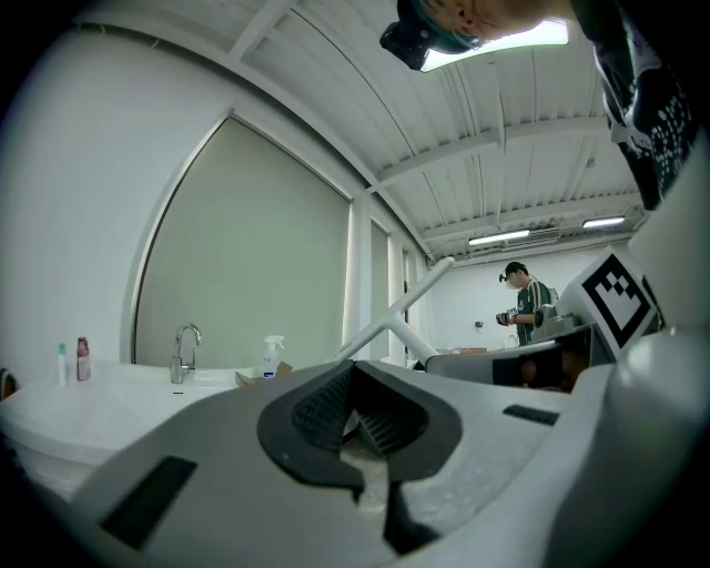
Question: i need the depth for the surface at 331,288
Answer: 5.2 feet, roughly.

Question: is the surface at 366,307 more distant from the lens than the surface at 460,344
Reply YES or NO.
Answer: NO

Question: How much is the distance from the surface at 504,216 to the surface at 468,264?
Answer: Best guess: 5.5 feet.

Question: Depth estimate for the surface at 246,306, please.
Answer: Its depth is about 3.1 feet.

Question: Between the surface at 504,216 and the surface at 468,264, which is further from where the shot was taken?
Answer: I'd go with the surface at 468,264.

